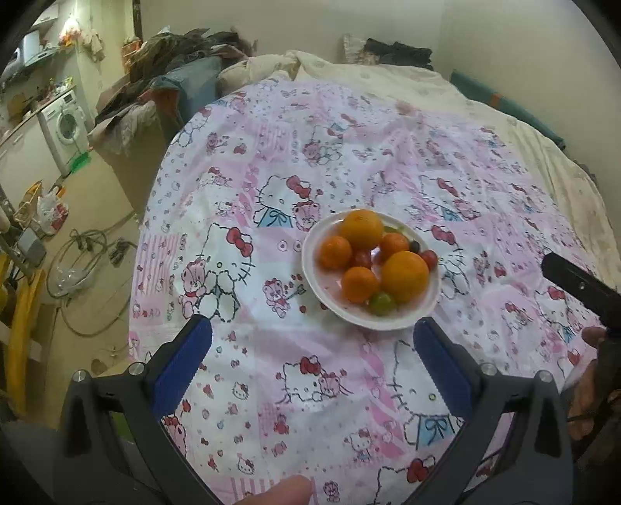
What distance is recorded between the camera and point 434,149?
1.638 ft

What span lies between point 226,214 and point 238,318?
156mm

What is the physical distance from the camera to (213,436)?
167 millimetres

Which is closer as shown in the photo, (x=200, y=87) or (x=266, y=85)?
(x=200, y=87)

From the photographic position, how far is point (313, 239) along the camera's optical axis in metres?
0.330

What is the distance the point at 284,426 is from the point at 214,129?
20.44 inches

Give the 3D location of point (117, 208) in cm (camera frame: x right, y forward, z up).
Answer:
(-113.7, 103.7, 24.1)

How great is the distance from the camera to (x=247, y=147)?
0.451 metres

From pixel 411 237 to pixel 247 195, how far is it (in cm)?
27.4

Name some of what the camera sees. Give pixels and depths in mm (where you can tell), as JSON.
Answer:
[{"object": "dark grape", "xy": [414, 246]}, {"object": "pink sheet", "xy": [349, 155], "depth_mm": 476}, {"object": "washing machine", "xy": [66, 126]}, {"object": "cream quilt", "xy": [388, 78], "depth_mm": 988}, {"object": "green grape", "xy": [381, 303], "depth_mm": 276}, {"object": "white plate", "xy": [415, 317]}]

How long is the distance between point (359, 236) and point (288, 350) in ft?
0.557

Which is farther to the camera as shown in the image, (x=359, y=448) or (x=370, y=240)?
(x=370, y=240)

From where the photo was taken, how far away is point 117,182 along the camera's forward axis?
1.178m

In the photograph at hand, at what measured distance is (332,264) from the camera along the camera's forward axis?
12.15 inches

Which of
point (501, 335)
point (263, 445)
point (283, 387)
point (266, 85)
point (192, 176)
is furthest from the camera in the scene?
point (266, 85)

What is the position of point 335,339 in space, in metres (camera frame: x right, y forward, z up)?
(0.027, 0.262, -0.104)

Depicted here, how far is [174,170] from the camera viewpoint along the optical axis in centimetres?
36.7

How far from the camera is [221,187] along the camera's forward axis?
371 mm
